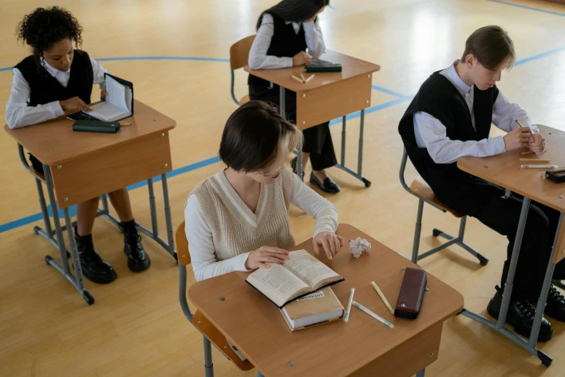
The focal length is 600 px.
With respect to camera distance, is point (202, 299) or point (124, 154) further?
point (124, 154)

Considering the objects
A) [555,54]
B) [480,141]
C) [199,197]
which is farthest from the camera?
[555,54]

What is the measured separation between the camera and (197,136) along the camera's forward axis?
463 cm

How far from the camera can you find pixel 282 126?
5.89 ft

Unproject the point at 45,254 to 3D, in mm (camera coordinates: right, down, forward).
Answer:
(-1290, 359, 3298)

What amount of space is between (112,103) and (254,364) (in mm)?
1998

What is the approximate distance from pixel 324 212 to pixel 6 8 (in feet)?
25.9

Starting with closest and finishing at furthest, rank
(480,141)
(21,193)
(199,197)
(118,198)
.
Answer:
(199,197)
(480,141)
(118,198)
(21,193)

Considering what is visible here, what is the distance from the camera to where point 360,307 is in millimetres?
1715

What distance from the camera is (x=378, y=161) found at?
14.1 ft

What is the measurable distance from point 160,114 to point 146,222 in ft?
2.68

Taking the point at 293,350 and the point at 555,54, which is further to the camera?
the point at 555,54

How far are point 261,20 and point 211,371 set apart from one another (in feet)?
7.56

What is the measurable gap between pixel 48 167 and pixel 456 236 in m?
2.20

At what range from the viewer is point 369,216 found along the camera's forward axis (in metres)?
3.65

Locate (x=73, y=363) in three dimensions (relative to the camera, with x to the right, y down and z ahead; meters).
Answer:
(-0.89, 0.75, 2.58)

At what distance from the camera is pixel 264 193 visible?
2016mm

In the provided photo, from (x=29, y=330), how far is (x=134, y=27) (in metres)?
5.43

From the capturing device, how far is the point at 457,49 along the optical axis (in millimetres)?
6621

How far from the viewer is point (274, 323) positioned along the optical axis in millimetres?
1653

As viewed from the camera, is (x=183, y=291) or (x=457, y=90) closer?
(x=183, y=291)

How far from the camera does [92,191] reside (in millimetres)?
2796

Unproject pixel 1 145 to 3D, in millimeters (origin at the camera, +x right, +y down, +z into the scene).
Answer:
(-2097, -318, 4508)
